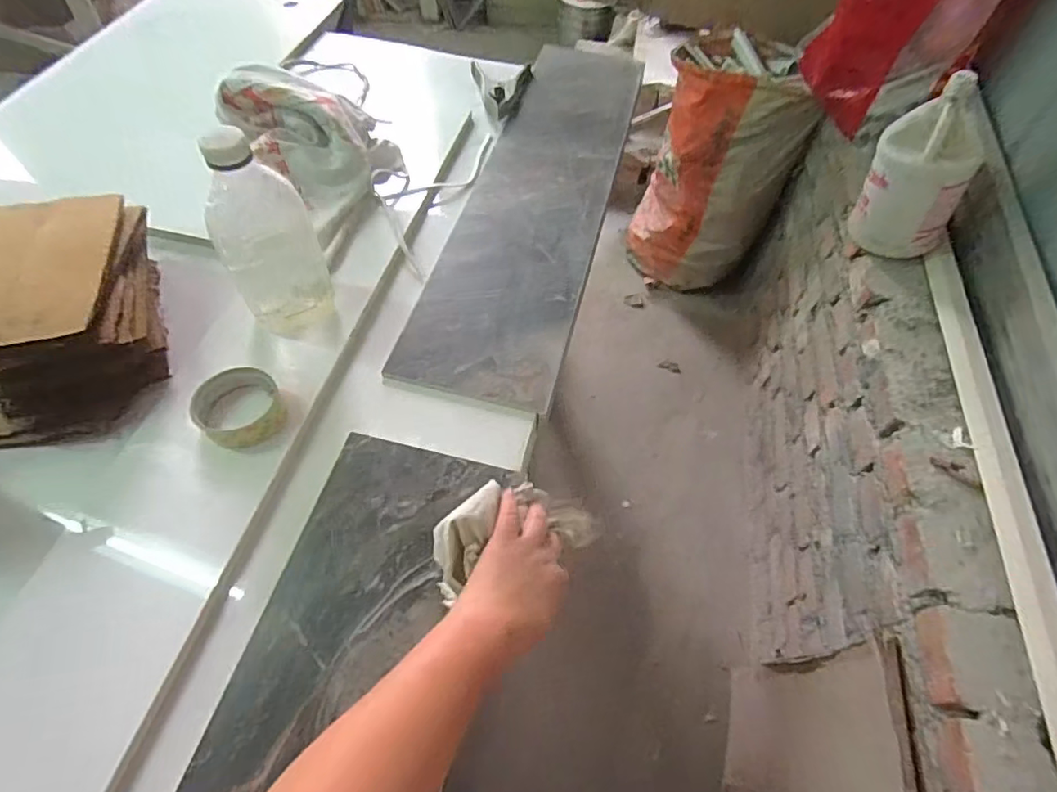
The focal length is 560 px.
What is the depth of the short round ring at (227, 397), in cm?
59.2
